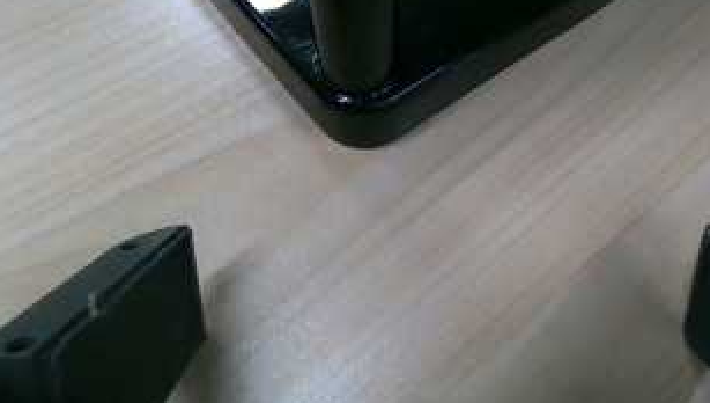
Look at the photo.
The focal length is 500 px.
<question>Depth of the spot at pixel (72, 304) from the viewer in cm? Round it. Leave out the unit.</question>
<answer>6</answer>
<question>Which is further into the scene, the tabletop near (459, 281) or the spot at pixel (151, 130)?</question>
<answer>spot at pixel (151, 130)</answer>
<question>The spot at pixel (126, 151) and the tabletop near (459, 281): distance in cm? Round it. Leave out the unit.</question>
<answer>8</answer>
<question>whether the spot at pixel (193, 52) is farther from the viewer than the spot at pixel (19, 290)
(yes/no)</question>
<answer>yes</answer>
